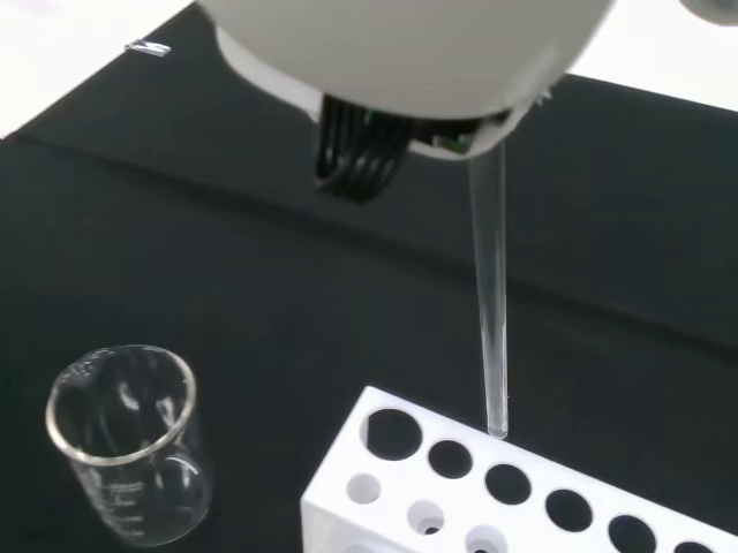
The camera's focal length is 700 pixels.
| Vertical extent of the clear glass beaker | 0.098 metres |
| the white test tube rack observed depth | 0.324 metres |
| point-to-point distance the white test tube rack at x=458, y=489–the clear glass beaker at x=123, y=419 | 0.180 metres |
